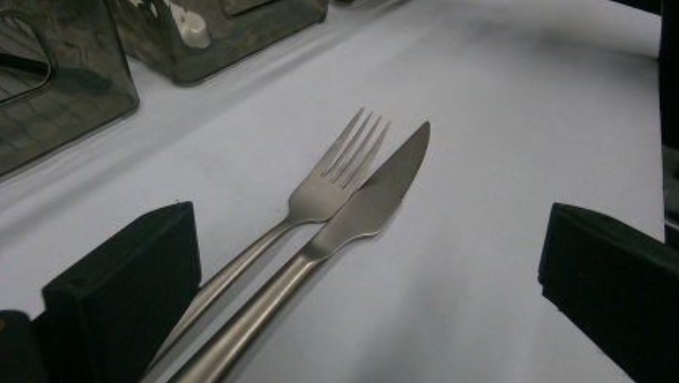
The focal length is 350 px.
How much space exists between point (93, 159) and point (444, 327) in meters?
0.171

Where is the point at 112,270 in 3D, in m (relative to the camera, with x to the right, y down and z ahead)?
(-0.039, 0.013, 0.059)

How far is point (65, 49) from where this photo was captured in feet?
0.472

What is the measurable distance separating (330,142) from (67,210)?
4.88 inches

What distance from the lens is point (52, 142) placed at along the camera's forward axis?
15.7 centimetres

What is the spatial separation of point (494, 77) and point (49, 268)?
0.292 meters

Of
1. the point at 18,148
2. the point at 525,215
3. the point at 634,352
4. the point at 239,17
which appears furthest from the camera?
the point at 239,17

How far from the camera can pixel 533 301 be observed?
0.484 ft

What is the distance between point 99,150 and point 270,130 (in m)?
0.083

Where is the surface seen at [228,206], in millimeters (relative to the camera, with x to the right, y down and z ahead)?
(-49, 7, 156)

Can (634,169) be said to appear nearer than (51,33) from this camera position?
No

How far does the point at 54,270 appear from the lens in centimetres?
12.6

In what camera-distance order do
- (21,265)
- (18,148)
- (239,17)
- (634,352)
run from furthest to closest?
(239,17) > (18,148) > (21,265) > (634,352)

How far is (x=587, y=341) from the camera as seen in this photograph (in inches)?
5.47

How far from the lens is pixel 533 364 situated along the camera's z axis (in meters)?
0.130

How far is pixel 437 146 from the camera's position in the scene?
205 mm

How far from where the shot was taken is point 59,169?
155mm

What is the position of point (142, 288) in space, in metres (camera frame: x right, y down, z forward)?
(-0.037, 0.018, 0.066)

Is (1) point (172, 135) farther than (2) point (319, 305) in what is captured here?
Yes

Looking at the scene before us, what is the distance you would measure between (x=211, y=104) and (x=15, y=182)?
0.314 ft

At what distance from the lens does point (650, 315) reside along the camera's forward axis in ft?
0.203

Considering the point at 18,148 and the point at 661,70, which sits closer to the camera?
the point at 18,148

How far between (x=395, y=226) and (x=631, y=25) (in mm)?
437
